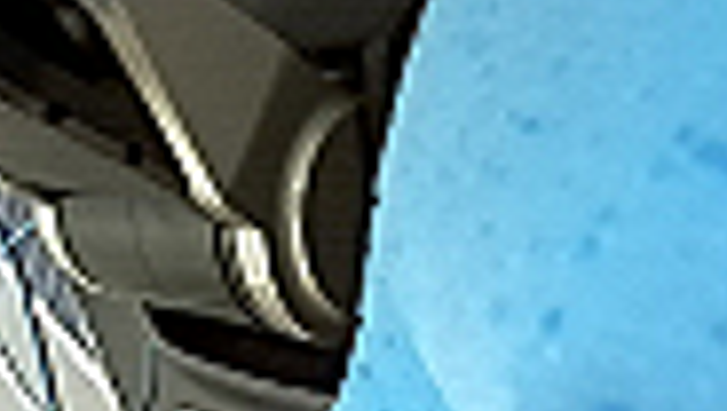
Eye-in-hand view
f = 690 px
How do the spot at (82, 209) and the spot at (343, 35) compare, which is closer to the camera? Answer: Pretty sure it's the spot at (82, 209).
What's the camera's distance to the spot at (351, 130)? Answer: Looks like 31.8 cm.
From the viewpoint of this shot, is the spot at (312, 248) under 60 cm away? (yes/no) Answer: Yes.
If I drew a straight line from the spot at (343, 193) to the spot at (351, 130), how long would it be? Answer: It's about 2.9 cm.
